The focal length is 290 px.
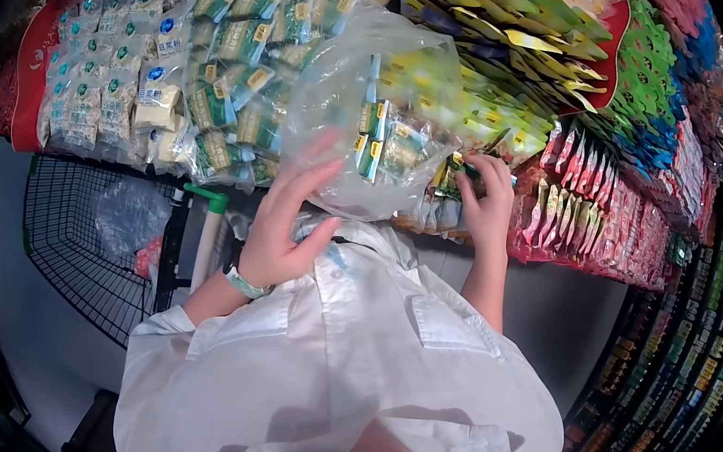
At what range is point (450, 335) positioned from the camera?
24.0 cm

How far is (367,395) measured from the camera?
0.564 feet

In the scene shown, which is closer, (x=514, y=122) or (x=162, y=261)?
(x=514, y=122)

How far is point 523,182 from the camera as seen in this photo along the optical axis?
0.433 m

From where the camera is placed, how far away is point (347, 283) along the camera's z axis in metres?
0.289

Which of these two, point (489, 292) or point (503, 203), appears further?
point (489, 292)

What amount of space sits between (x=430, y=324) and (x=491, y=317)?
207 millimetres

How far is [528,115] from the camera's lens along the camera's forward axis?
0.365m

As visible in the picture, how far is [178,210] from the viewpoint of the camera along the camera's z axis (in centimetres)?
84.4

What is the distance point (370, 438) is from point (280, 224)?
0.174m

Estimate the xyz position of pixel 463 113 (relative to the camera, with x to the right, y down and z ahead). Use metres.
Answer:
(0.137, -0.154, 0.351)

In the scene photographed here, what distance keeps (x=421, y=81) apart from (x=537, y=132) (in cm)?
21.2

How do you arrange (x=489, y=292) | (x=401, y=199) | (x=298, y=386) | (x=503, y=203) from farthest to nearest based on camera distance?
(x=489, y=292), (x=503, y=203), (x=401, y=199), (x=298, y=386)

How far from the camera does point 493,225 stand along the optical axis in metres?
0.360

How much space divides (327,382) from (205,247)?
358 mm

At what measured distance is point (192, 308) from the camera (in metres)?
0.300

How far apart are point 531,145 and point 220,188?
513 mm

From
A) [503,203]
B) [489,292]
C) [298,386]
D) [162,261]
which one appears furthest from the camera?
[162,261]

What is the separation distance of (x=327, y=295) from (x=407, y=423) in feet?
0.508

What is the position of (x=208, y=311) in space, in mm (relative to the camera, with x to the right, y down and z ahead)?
(-181, 99, 293)

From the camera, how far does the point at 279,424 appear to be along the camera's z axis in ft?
0.481

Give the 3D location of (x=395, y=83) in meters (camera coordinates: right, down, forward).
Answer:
(0.043, -0.184, 0.335)
